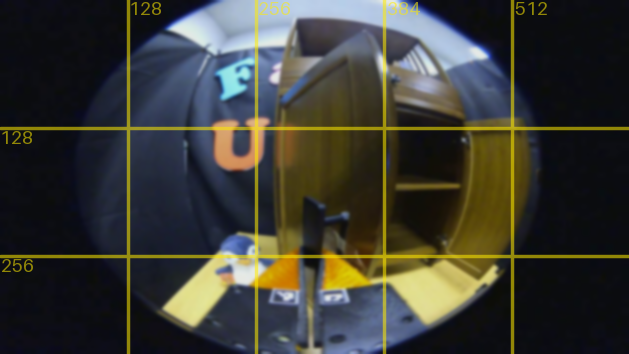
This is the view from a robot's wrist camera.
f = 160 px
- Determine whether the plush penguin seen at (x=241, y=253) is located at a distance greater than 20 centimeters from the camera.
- Yes.
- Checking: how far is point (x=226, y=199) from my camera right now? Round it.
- Roughly 73 centimeters.
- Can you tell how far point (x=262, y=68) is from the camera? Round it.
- Roughly 64 centimeters.
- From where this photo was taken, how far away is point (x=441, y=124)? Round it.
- Roughly 33 centimeters.
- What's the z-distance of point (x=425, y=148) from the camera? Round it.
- Roughly 50 centimeters.
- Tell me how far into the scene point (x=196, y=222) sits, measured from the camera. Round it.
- Roughly 63 centimeters.
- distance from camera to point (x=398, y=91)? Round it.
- Roughly 28 centimeters.
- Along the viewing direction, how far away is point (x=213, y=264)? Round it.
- Roughly 40 centimeters.
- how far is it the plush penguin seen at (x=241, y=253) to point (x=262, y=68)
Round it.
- Roughly 97 centimeters.
